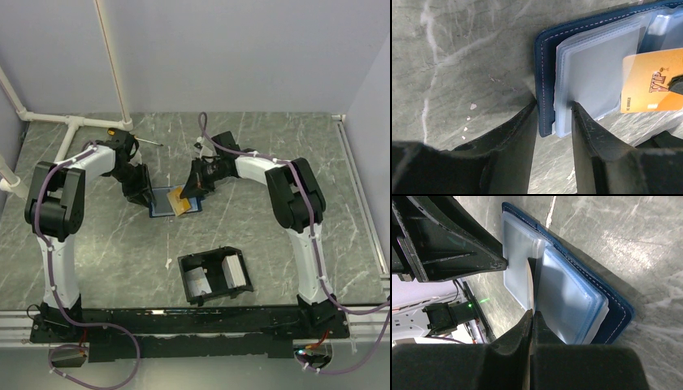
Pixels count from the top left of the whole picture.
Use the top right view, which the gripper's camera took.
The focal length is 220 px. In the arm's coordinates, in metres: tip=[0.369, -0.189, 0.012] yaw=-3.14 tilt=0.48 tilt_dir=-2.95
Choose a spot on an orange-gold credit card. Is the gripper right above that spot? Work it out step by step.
Orange-gold credit card: at (657, 81)
Going straight down, the gripper lands at: (552, 105)
Gap right in the image ≈ 0.077 m
Gap up in the image ≈ 0.002 m
Image right, in the arm's axes = (cos(yaw), sin(yaw)) = (cos(-3.14), sin(-3.14)) = (-1.000, -0.002)
Image up, in the arm's axes = (-sin(yaw), cos(yaw)) = (0.002, -1.000)
Move = gap right × image right + gap up × image up = 0.077 × (-1.000, -0.002) + 0.002 × (0.002, -1.000) = (-0.077, -0.002) m
Goal = tip + move = (0.369, -0.189) + (-0.077, -0.002) = (0.292, -0.191) m
Length of the move = √((-0.077)² + (-0.002)²) = 0.077 m
Lined up (within 0.02 m)? 0.077 ≥ 0.02, so no
